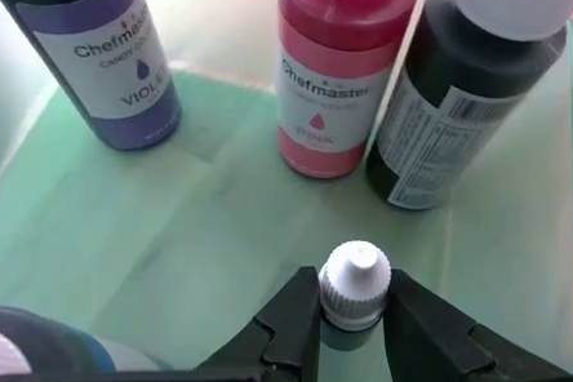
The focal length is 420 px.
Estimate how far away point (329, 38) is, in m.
0.103
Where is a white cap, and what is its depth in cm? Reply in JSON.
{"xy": [354, 307], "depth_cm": 9.2}
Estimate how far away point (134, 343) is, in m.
0.136
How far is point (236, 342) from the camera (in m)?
0.068
